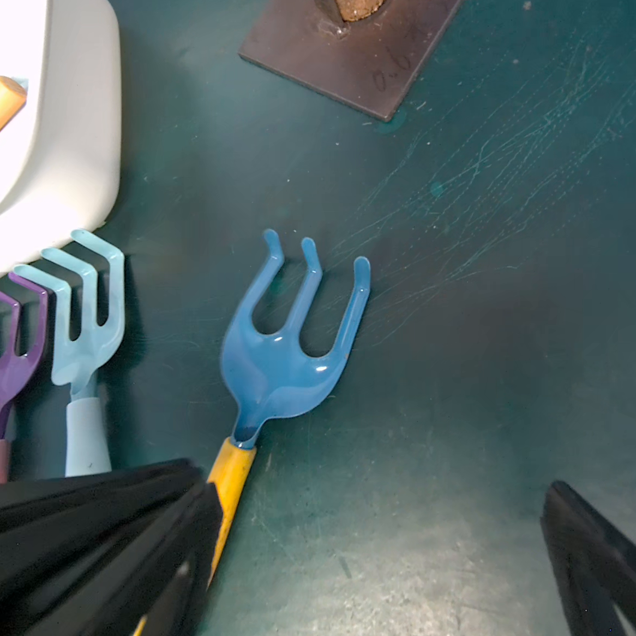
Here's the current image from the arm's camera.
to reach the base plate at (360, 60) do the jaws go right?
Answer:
No.
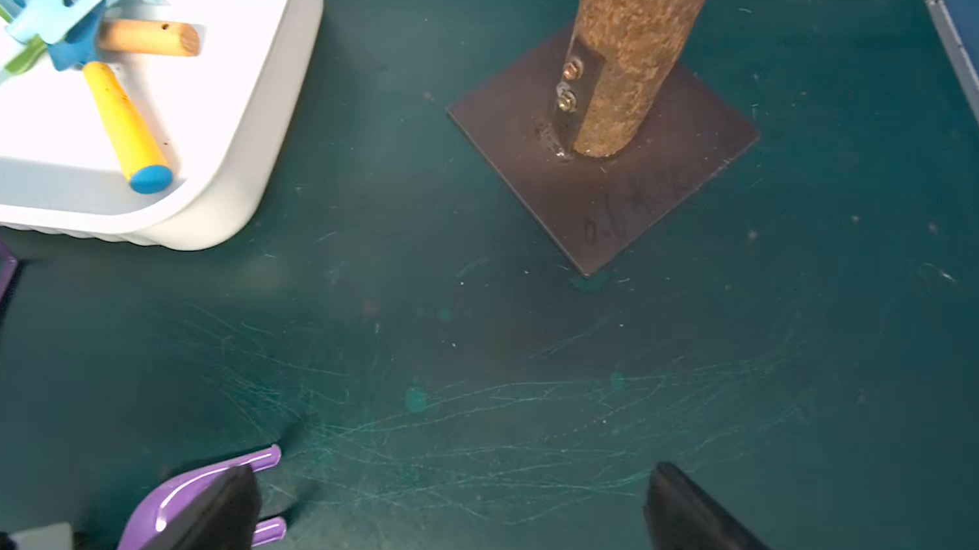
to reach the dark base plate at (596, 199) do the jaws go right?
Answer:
Yes.
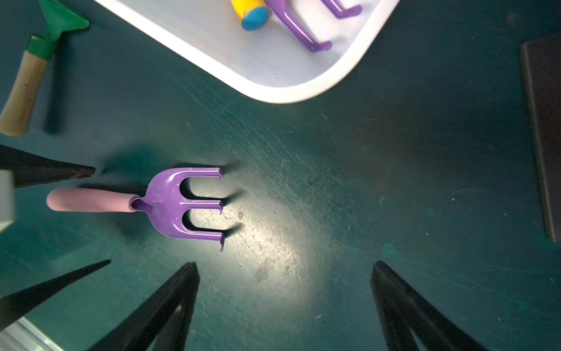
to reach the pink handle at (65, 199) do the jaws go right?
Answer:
No.
